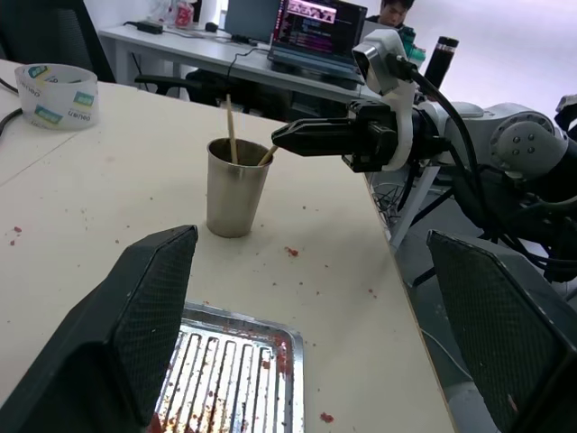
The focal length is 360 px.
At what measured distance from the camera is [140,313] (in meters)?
0.07

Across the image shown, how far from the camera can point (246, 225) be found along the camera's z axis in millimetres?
366

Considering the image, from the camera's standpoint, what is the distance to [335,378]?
9.88 inches

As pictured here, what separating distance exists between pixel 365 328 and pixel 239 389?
0.12m

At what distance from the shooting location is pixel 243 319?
263 millimetres

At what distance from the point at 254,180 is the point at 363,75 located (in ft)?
0.44

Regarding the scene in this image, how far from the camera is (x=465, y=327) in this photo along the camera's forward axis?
82mm

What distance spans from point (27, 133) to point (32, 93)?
0.186 feet

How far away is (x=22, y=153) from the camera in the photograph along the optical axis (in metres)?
0.42

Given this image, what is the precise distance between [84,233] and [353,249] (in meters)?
0.27

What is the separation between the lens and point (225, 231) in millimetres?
360

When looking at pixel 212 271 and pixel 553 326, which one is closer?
pixel 553 326

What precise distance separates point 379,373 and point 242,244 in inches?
6.82

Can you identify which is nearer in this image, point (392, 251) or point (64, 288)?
point (64, 288)

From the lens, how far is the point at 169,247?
8.2 centimetres

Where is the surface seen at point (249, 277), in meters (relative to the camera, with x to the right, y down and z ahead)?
(-0.033, 0.054, 0.320)

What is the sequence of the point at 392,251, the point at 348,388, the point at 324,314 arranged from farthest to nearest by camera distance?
the point at 392,251
the point at 324,314
the point at 348,388

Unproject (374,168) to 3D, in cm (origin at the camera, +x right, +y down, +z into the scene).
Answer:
(8.2, -4.6, 33.4)

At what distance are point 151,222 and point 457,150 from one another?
0.983 ft

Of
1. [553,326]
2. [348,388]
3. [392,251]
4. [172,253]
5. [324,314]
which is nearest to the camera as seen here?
[553,326]

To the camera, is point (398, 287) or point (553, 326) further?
point (398, 287)

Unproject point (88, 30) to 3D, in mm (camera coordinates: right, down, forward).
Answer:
(-652, -620, 1163)

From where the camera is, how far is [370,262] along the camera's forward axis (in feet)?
1.25
